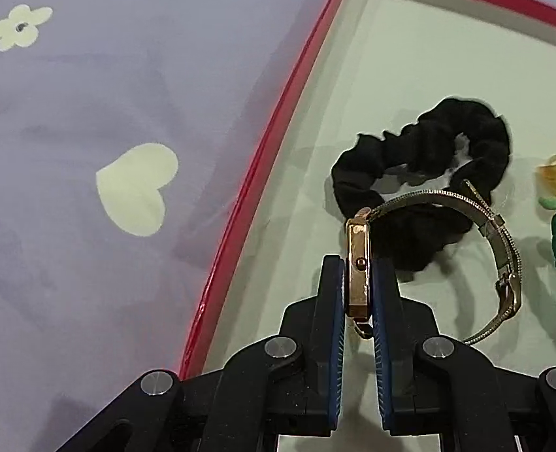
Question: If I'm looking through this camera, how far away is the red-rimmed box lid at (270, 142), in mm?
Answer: 152 millimeters

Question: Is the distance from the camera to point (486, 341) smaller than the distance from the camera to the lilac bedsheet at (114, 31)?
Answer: yes

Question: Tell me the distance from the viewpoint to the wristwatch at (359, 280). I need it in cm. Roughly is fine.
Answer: 12 centimeters

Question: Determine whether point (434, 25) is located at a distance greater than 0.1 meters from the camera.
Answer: yes

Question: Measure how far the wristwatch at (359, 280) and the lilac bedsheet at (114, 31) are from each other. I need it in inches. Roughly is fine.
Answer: 7 inches

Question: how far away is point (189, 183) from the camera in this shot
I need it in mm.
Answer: 160 millimeters

